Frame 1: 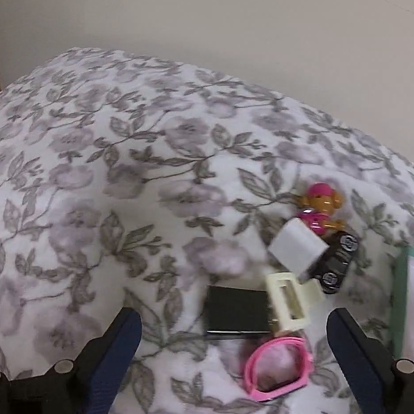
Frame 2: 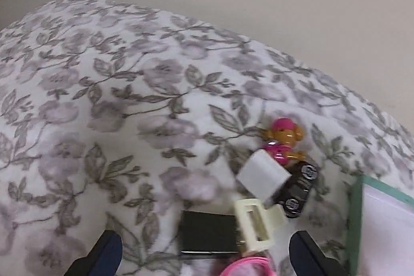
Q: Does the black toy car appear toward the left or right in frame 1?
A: right
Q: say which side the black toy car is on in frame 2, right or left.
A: right
